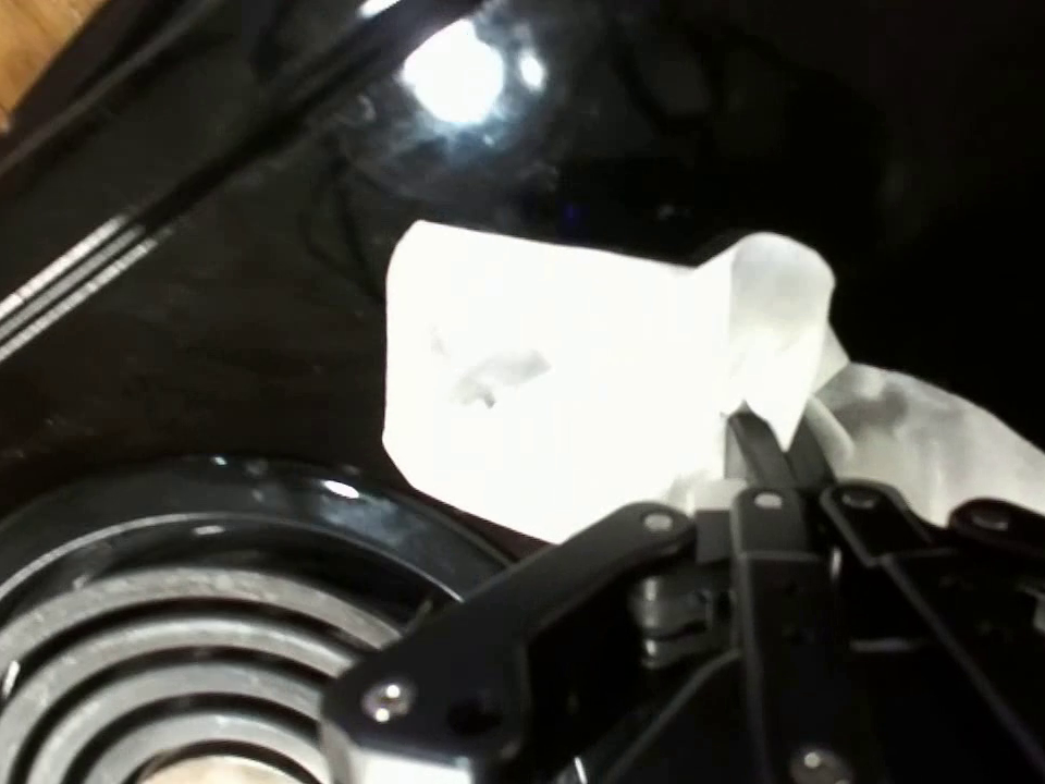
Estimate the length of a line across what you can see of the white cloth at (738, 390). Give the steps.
True span ≈ 12.2 cm
Edge pixels: (387, 378), (962, 398)
Span in the image = √((962 - 387)² + (398 - 378)²) = 575 px
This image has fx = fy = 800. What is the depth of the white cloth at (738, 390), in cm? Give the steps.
Depth = focal length · true span / span in the image = 800 · 12.2 / 575 = 17.0 cm
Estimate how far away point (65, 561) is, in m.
0.179
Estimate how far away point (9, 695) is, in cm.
18.2
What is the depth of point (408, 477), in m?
0.174
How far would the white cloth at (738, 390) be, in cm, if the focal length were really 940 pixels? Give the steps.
Depth = focal length · true span / span in the image = 940 · 12.2 / 575 = 19.9 cm
